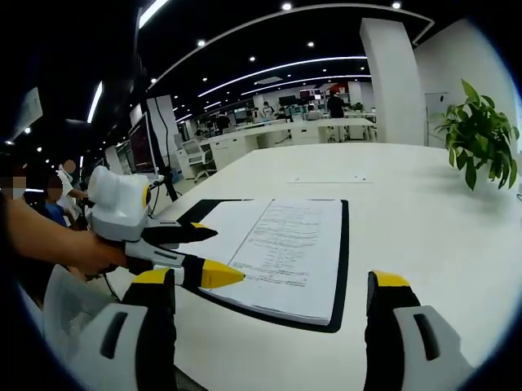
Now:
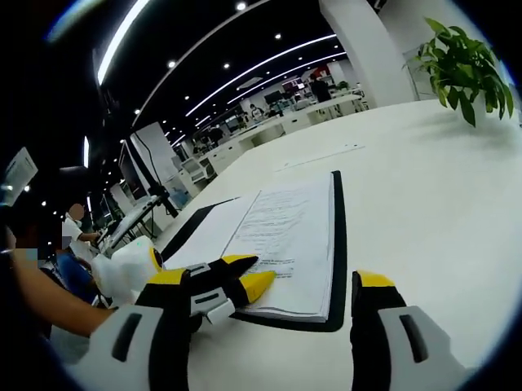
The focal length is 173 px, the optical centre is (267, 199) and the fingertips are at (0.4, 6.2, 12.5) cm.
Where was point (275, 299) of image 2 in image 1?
[287, 303]
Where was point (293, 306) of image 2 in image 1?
[302, 310]
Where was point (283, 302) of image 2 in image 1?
[294, 306]
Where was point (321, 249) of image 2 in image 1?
[330, 268]
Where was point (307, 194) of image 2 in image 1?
[318, 215]
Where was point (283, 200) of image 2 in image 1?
[295, 216]
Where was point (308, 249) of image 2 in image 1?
[318, 266]
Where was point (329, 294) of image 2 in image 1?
[332, 304]
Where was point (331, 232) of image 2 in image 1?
[337, 256]
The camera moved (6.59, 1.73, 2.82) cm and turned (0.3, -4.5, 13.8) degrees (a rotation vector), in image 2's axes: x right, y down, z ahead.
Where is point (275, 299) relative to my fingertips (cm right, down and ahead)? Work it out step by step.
Same point in image 1: (287, 303)
Lens distortion: too large to triangulate
Depth ~ 16.3 cm
Right of the camera ~ 0.9 cm
Down from the camera ~ 10.8 cm
From the fingertips = (right, down, depth) - fingertips = (0.9, 10.8, 16.3) - (0.4, 6.2, 12.5) = (0.5, 4.6, 3.8) cm
Between the fingers? no
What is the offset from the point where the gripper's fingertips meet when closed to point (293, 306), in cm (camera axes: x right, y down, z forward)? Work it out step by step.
Same point in image 1: (302, 310)
Lens distortion: too large to triangulate
Depth ~ 14.7 cm
Right of the camera ~ 2.5 cm
Down from the camera ~ 10.7 cm
From the fingertips = (right, down, depth) - fingertips = (2.5, 10.7, 14.7) - (0.4, 6.2, 12.5) = (2.1, 4.5, 2.2) cm
Between the fingers? no
